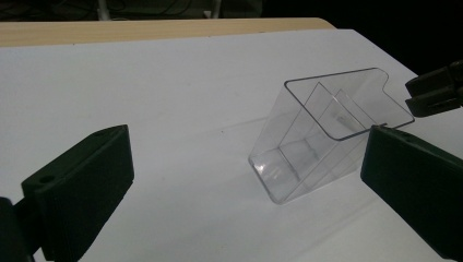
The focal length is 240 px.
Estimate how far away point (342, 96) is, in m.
0.225
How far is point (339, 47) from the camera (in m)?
0.488
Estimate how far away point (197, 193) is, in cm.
21.6
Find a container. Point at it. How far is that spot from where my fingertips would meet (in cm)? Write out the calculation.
Where the fingertips would meet: pixel (253, 144), depth ≈ 11.2 cm
Container: pixel (307, 152), depth ≈ 17.5 cm
Ahead = object depth − fingertip depth = 17.5 − 11.2 = 6.3 cm
Right of the fingertips ≈ 4.6 cm
Down from the fingertips ≈ 0.9 cm
Total distance = √(ahead² + right² + down²) = √(6.3² + 4.6² + 0.9²) = 7.9 cm
